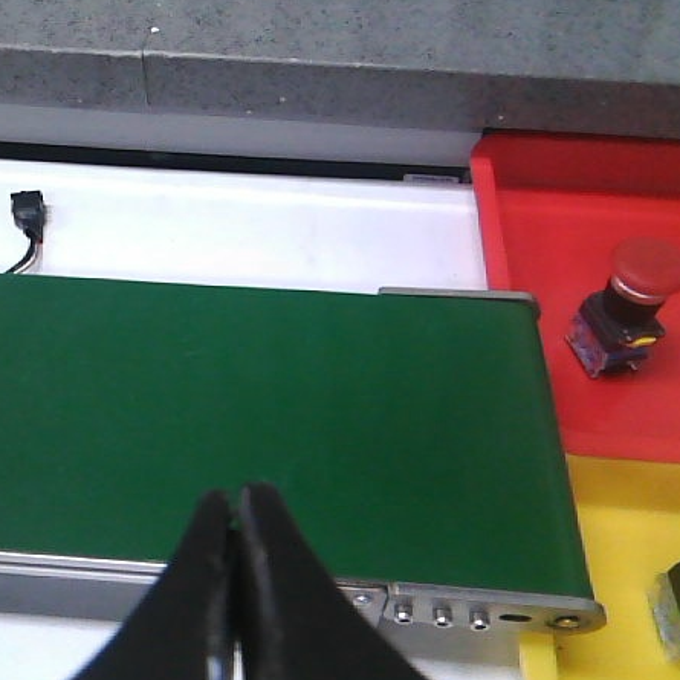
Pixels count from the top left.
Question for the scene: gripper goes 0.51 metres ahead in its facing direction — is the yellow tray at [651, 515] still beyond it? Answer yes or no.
No
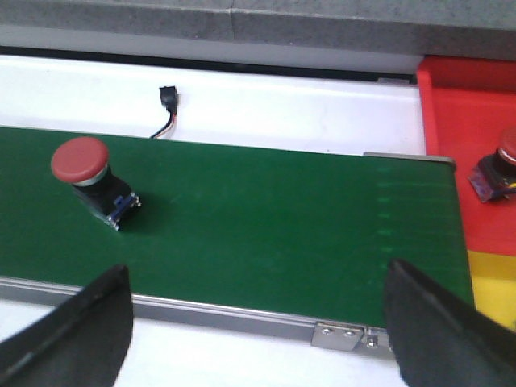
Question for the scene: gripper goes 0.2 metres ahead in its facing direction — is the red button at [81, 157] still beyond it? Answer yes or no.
No
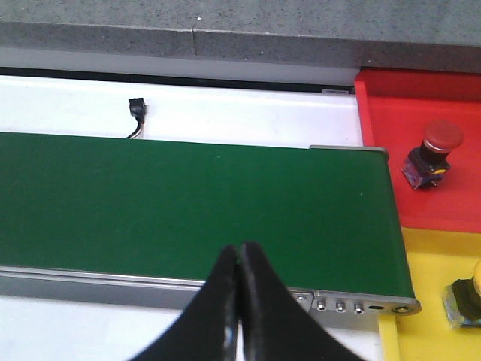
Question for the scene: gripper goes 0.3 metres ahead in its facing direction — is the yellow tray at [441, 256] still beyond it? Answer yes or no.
No
